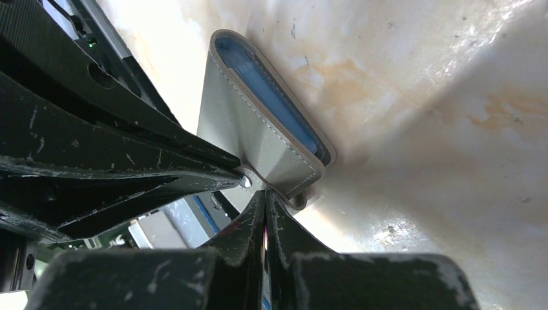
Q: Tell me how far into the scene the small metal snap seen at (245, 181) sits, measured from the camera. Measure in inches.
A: 5.8 inches
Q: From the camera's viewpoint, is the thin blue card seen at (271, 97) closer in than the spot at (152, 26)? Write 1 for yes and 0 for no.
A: 1
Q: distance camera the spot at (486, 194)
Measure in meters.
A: 0.076 meters
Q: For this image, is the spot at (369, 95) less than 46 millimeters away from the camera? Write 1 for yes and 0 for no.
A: 0
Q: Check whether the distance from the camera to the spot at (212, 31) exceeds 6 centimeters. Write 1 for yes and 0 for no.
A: 1
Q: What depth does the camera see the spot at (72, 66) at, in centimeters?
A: 8.2 centimeters
